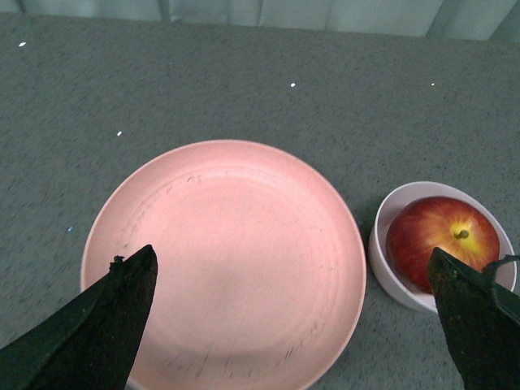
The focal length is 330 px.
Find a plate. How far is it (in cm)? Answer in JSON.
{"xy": [223, 260], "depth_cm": 27.8}
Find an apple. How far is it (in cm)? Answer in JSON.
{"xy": [443, 236], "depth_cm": 23.4}
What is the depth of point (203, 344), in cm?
24.4
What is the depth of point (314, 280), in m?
0.276
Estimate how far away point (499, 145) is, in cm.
39.8
